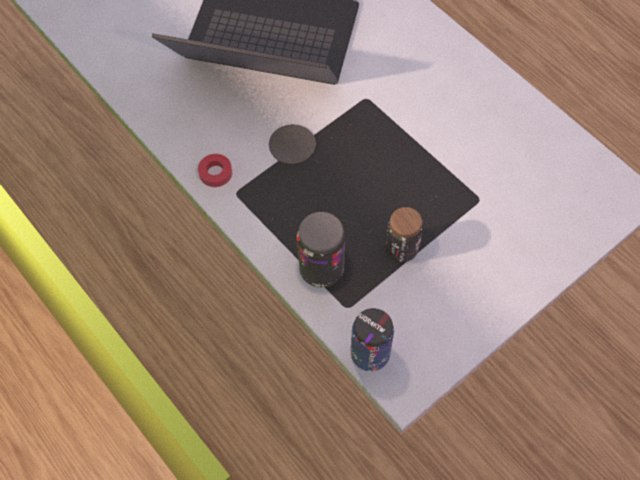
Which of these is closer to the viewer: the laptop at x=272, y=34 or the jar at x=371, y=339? The jar.
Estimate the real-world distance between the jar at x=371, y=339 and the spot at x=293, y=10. 0.82 metres.
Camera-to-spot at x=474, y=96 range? 1.80 metres.
